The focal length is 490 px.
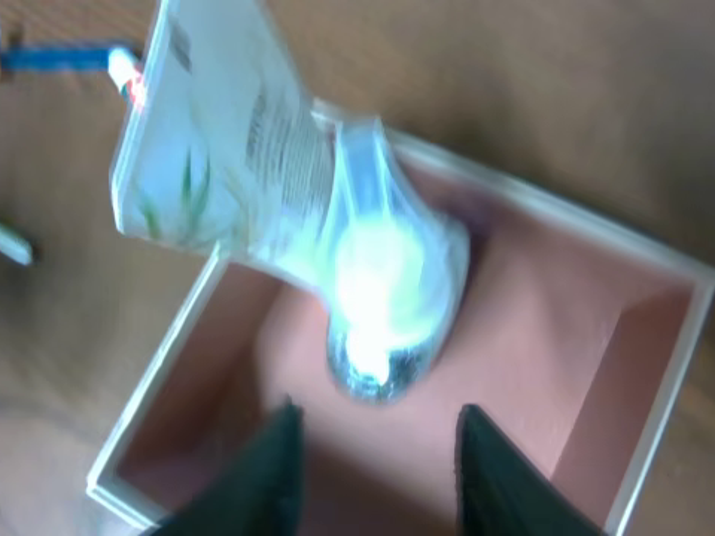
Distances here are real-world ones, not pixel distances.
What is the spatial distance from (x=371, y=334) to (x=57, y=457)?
243mm

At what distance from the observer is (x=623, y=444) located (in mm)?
197

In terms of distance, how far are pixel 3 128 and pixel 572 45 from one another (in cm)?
40.6

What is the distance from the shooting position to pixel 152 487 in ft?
0.722

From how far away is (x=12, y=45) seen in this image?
376mm

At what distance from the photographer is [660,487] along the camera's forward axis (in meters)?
0.249

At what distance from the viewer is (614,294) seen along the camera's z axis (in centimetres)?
26.5

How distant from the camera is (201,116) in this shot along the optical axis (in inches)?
3.90

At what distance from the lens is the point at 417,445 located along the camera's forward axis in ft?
0.893

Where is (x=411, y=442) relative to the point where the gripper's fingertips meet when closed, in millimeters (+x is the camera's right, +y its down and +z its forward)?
(27, 65, 178)

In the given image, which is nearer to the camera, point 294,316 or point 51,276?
point 294,316

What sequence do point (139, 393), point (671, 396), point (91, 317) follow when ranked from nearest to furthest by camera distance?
point (671, 396) → point (139, 393) → point (91, 317)

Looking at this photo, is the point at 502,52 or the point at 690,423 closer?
the point at 690,423

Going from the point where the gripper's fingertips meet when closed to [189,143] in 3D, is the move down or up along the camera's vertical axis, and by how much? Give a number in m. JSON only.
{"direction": "up", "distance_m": 0.059}

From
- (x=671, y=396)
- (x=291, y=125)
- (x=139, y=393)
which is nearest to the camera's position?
(x=291, y=125)

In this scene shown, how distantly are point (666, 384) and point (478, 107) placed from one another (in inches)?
7.89

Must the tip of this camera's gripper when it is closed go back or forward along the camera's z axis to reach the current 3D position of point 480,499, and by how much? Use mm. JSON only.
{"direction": "back", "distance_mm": 22}

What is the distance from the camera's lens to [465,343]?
0.920ft

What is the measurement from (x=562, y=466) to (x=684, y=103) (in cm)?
23.4

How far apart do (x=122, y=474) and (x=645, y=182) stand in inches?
12.60

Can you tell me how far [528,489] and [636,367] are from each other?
0.190 meters

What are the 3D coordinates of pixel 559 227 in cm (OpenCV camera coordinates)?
(9.0, -1.8, 21.0)

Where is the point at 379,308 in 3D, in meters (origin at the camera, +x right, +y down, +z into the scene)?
(0.008, 0.014, 0.171)

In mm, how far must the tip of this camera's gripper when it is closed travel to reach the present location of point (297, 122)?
87

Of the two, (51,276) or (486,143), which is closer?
(486,143)

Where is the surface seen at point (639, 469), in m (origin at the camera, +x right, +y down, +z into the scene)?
(0.110, 0.079, 0.183)

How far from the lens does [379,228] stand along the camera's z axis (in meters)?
0.168
